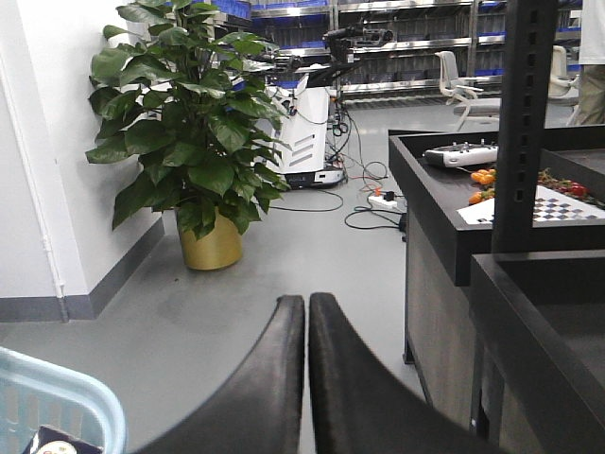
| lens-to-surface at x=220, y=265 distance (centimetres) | 228 |
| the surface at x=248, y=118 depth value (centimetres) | 202 |
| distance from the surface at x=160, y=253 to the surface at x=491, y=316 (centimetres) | 220 |
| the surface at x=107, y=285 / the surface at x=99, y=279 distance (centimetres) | 6 |
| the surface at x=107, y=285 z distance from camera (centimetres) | 208 |
